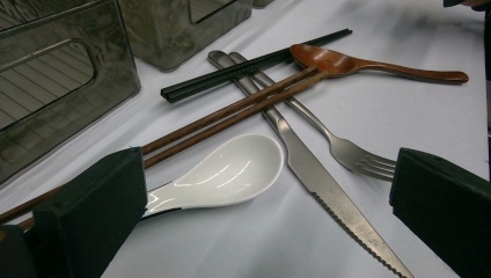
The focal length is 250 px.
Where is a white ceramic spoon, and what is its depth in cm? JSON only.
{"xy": [232, 176], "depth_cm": 15.3}
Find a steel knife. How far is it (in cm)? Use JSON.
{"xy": [313, 175], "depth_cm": 16.8}
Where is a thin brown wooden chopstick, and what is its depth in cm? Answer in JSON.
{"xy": [253, 105], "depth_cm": 19.9}
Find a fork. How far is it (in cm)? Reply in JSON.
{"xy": [358, 160], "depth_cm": 17.8}
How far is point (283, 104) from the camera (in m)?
0.211
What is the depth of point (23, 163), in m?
0.154
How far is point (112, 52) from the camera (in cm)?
17.0
